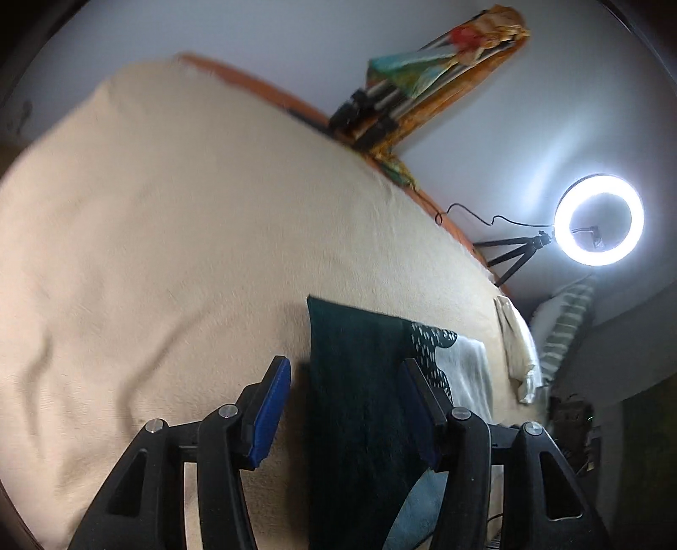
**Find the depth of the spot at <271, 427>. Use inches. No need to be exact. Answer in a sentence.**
The camera is separated from the spot at <271, 427> by 3 in.

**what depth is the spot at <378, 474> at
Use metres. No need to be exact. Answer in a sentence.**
From where the picture was taken, the spot at <378, 474> is about 0.14 m away.

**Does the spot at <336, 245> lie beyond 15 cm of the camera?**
yep

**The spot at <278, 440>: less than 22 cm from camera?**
yep

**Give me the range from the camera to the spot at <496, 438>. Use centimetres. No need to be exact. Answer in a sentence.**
The spot at <496, 438> has a depth from the camera of 6 cm.

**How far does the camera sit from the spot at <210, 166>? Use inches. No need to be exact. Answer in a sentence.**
The range from the camera to the spot at <210, 166> is 6 in.

